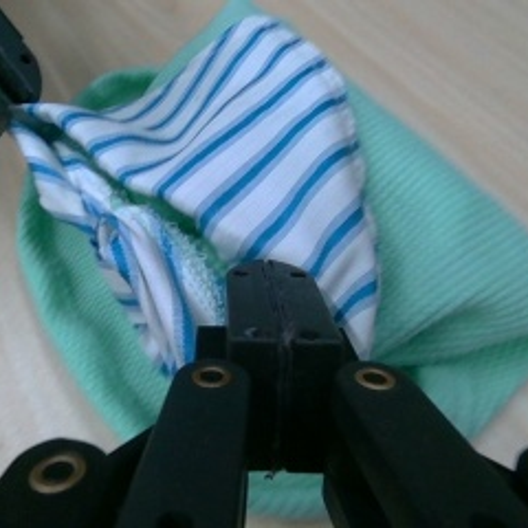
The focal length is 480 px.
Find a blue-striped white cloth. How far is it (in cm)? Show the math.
Pixel: (199, 174)
Edge pixels: (101, 268), (361, 165)
Apparent span = sqrt((361 - 101)^2 + (268 - 165)^2) = 280 px
Physical span ≈ 7.1 cm
Depth = focal length * physical span / apparent span = 480 * 7.1 / 280 = 12.2 cm
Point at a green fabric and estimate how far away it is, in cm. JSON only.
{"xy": [485, 302], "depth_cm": 10.3}
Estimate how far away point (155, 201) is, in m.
0.13
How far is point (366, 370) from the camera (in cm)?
7.0
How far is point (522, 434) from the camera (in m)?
0.12
